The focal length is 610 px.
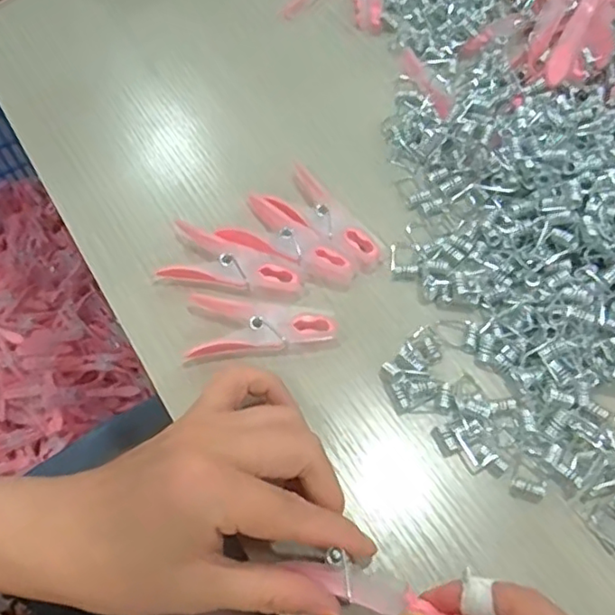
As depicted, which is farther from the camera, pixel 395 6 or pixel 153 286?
pixel 395 6

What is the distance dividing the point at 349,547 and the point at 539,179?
21.8cm

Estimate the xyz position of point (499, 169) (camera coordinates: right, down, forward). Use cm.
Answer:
(11.2, -8.0, 35.6)

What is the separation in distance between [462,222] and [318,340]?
0.112 meters

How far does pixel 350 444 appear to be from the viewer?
298 mm

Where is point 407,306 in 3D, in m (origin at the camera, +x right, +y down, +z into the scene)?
(0.054, -0.001, 0.334)

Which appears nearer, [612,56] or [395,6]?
[612,56]

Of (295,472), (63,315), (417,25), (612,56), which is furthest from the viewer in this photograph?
(63,315)

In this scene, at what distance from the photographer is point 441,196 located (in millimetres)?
363

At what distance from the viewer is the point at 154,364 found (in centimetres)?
32.1

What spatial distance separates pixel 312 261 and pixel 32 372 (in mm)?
645

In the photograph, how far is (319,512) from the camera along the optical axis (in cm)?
25.5

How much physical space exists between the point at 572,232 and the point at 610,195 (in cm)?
3.1

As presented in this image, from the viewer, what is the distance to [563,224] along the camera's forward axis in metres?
0.326

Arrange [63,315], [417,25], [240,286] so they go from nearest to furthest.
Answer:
[240,286], [417,25], [63,315]

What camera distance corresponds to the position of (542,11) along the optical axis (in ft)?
1.340

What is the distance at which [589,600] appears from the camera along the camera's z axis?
0.266m

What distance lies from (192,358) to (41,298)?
64.2 centimetres

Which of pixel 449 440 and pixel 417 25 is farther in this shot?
pixel 417 25

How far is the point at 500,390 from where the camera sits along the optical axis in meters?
0.312

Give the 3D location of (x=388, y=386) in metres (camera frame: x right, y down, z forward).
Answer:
(0.041, 0.040, 0.308)

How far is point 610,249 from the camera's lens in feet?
1.051

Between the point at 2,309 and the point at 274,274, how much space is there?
67.3cm
